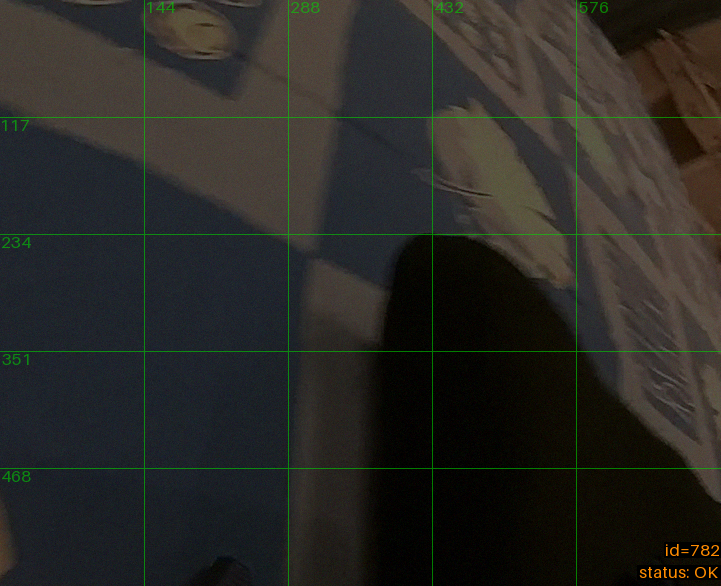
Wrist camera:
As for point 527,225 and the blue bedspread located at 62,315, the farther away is point 527,225.
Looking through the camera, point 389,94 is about 268 millimeters away.
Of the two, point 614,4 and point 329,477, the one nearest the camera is point 329,477.
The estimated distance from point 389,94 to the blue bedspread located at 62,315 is 203 millimeters.
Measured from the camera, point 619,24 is 2736 millimeters away.
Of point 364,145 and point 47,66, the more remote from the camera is point 364,145.
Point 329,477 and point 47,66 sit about 145 millimeters from each other.
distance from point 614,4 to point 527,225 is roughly 3121 millimeters
